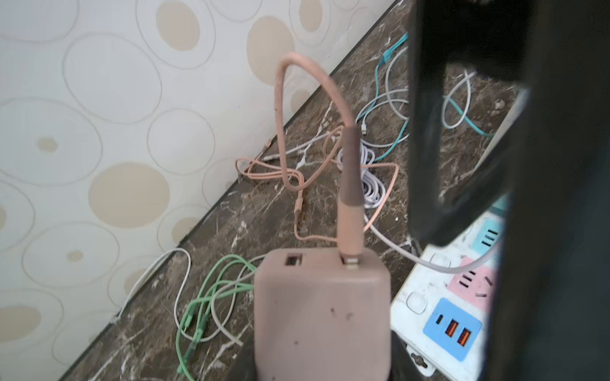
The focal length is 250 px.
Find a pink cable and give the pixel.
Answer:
(350, 194)

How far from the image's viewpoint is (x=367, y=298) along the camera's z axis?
68mm

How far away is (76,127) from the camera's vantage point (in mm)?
349

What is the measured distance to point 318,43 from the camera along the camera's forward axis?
533mm

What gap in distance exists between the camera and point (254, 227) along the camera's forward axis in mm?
395

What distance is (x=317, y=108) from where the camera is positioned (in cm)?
48.6

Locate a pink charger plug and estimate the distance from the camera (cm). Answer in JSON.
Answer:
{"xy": [321, 317], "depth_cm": 6.9}

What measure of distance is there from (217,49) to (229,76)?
0.133ft

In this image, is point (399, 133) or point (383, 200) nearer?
point (383, 200)

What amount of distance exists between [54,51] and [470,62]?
0.43 m

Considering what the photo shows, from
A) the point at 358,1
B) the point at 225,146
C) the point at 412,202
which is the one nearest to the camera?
the point at 412,202

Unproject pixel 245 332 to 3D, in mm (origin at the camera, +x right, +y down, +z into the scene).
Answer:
(-73, 165, 308)

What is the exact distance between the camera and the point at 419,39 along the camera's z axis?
0.265 feet

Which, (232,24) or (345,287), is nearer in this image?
(345,287)

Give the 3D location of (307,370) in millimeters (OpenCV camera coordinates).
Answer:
(1, 49, 70)

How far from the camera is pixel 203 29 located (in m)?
0.40

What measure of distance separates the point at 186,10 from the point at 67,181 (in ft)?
0.91

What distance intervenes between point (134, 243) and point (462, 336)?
0.49 metres

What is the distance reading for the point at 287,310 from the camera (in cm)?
6.9
